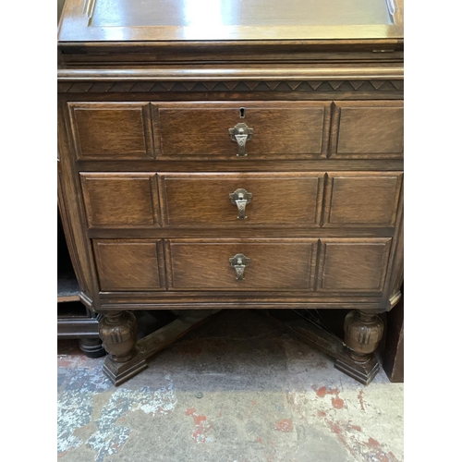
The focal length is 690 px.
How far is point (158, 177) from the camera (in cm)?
154.8
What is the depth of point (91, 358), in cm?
195.2
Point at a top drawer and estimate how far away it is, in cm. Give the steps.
Location: (235, 131)
Endpoints: (74, 131), (401, 128)
Apparent size = sqrt((401 - 74)^2 + (131 - 128)^2) = 327 px
Real size ≈ 71.0 cm
Distance = focal length * real size / apparent size = 690 * 71.0 / 327 = 149.8 cm
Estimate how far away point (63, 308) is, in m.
1.927
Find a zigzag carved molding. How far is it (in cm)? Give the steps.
Location: (230, 86)
Endpoints: (58, 89), (402, 83)
Apparent size = sqrt((402 - 58)^2 + (89 - 83)^2) = 344 px
Real size ≈ 73.1 cm
Distance = focal length * real size / apparent size = 690 * 73.1 / 344 = 146.6 cm
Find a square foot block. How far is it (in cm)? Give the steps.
Location: (123, 369)
Endpoints: (104, 372), (147, 364)
Apparent size = sqrt((147 - 104)^2 + (372 - 364)^2) = 44 px
Real size ≈ 11.6 cm
Distance = focal length * real size / apparent size = 690 * 11.6 / 44 = 181.9 cm
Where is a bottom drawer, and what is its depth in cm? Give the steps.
Location: (243, 265)
Endpoints: (96, 265), (387, 265)
Apparent size = 387 - 96 = 291 px
Real size ≈ 68.9 cm
Distance = focal length * real size / apparent size = 690 * 68.9 / 291 = 163.4 cm
